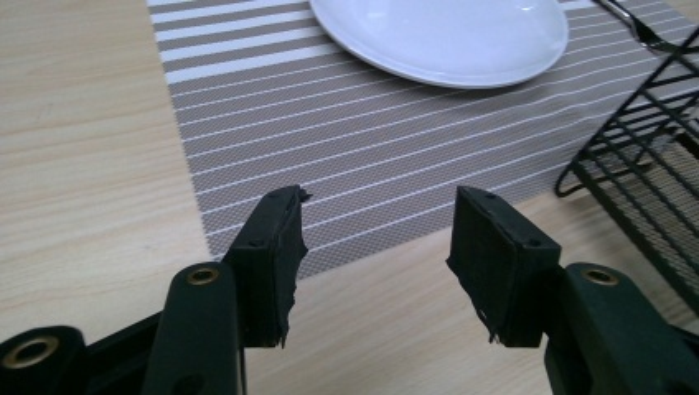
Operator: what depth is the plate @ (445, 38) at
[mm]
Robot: Looks like 272 millimetres.
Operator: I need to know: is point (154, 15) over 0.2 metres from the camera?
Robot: yes
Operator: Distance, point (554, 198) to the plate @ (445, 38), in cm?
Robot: Estimated: 14.5 centimetres.
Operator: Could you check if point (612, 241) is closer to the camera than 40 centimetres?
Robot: yes
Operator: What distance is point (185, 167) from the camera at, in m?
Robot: 0.196 metres from the camera.
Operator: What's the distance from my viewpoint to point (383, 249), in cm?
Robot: Close to 18.1 centimetres.
